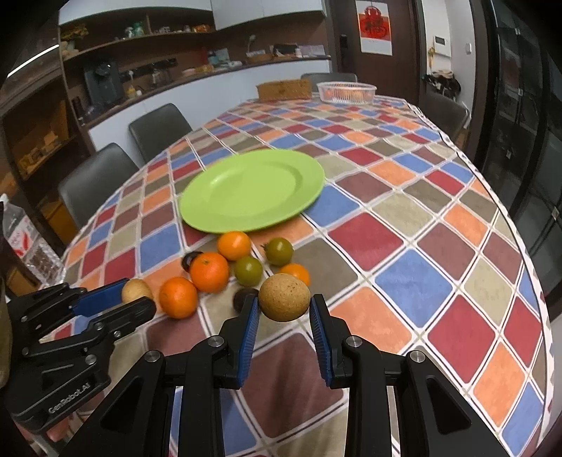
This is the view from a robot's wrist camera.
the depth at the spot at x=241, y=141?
I'd estimate 20 inches.
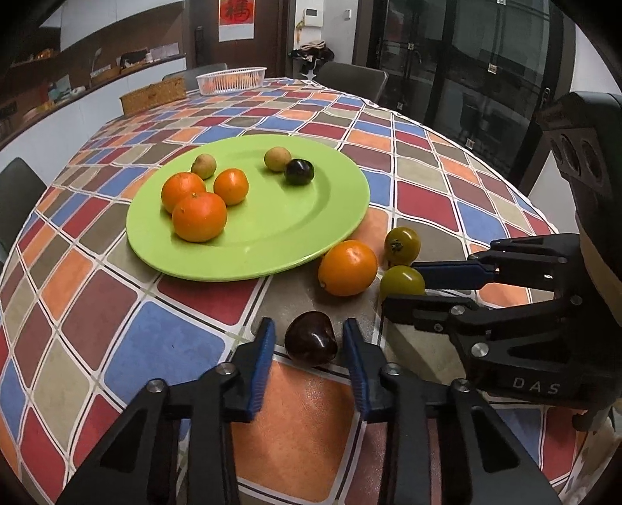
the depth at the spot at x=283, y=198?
I'd estimate 8 inches.
